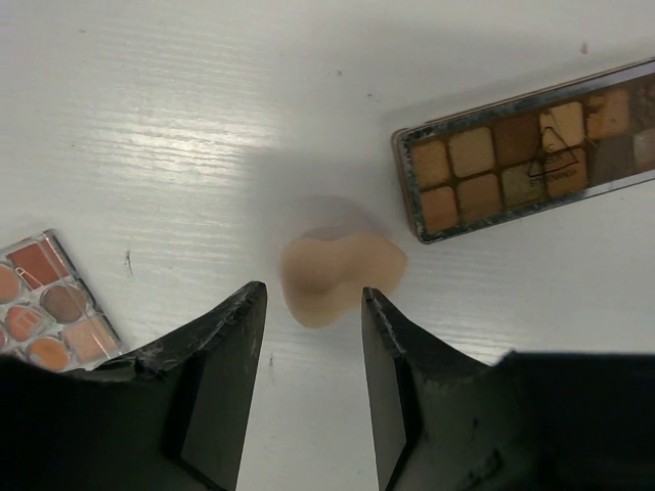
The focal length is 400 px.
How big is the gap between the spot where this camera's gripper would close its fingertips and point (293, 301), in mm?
41

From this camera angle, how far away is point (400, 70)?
0.565ft

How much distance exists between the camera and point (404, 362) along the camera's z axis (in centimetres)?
7.7

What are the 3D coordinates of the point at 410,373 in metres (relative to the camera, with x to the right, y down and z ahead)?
(0.014, 0.022, 0.069)

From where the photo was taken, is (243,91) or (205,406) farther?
(243,91)

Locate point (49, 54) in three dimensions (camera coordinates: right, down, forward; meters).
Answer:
(-0.114, -0.080, 0.163)

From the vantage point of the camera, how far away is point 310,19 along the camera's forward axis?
16.5 cm

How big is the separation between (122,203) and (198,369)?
133 mm

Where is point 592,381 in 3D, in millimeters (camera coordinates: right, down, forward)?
(22, 11, 33)

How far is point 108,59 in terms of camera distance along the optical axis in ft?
0.539

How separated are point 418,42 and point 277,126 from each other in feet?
0.228

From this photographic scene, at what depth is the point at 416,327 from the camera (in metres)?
0.101

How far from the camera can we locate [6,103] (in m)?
0.167

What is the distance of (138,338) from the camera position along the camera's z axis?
198mm

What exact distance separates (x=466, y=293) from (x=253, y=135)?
129 mm

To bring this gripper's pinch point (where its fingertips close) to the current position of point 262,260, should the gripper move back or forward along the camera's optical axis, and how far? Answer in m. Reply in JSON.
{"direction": "forward", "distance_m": 0.043}

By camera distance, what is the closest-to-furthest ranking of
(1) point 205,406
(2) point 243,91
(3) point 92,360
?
(1) point 205,406 → (2) point 243,91 → (3) point 92,360

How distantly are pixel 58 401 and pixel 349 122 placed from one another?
0.517ft

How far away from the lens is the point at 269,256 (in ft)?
0.631

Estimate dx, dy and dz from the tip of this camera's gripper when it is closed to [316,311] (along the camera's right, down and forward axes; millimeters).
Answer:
(1, 12, 38)

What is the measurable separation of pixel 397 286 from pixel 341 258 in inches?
1.50

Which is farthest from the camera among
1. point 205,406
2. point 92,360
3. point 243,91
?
point 92,360

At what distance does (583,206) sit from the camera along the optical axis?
0.195 meters

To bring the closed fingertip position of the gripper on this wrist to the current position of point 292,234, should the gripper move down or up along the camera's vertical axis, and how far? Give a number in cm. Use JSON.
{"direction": "up", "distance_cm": 2.3}

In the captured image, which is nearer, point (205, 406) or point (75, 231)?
point (205, 406)

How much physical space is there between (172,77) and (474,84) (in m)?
0.130
